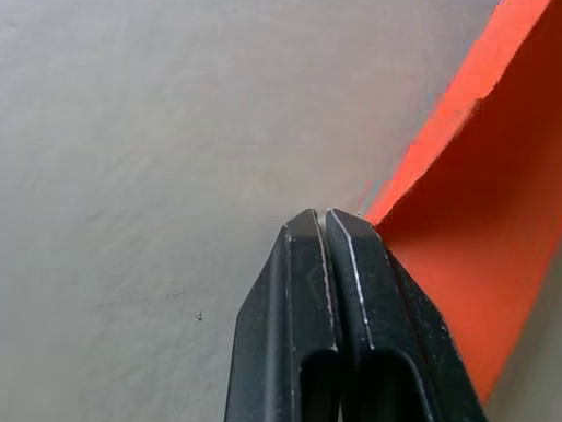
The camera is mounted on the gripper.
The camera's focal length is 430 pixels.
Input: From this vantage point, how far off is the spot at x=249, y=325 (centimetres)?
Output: around 6.6 cm
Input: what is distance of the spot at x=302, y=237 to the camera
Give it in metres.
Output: around 0.074 m
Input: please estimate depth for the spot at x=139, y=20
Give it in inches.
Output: around 5.1 in
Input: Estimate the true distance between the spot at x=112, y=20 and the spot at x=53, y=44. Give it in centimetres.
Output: around 1.9 cm
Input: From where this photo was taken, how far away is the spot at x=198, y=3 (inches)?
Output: around 5.3 in
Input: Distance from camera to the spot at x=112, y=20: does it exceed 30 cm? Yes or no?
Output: no
